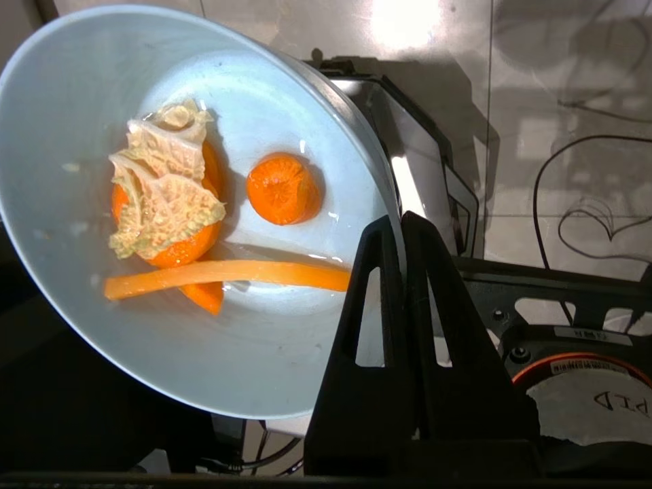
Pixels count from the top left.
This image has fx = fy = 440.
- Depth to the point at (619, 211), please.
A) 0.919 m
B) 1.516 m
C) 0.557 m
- A) 0.919 m
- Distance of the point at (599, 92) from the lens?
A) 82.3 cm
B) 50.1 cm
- A) 82.3 cm
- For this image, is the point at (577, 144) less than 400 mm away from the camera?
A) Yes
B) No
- B) No
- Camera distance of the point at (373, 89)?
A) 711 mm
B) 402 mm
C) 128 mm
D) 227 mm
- A) 711 mm
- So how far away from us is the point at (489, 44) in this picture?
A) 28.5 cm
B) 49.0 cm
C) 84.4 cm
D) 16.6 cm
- C) 84.4 cm
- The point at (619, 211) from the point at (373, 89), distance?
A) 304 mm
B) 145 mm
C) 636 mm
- C) 636 mm
